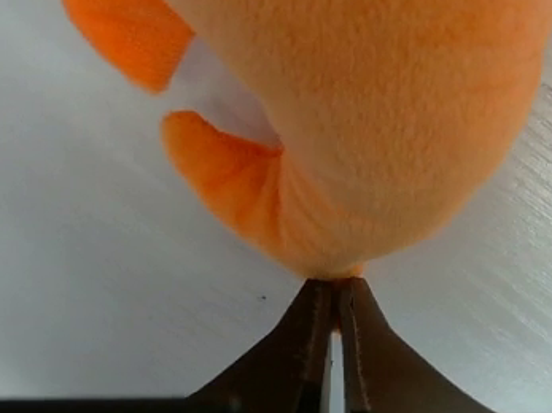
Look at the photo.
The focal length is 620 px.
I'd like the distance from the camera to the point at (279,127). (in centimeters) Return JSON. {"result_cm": 10.8}
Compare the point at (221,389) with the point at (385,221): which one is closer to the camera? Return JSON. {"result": "point at (221,389)"}
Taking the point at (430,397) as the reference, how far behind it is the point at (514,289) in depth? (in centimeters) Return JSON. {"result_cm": 6.2}
